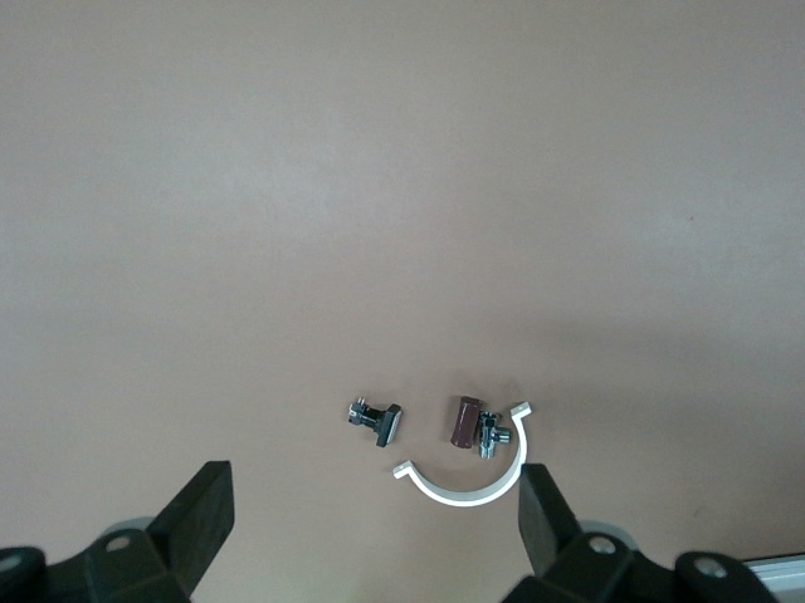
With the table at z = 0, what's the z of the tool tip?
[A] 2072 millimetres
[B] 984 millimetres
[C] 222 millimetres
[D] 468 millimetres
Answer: D
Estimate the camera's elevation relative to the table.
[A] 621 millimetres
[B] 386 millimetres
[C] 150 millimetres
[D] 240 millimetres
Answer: A
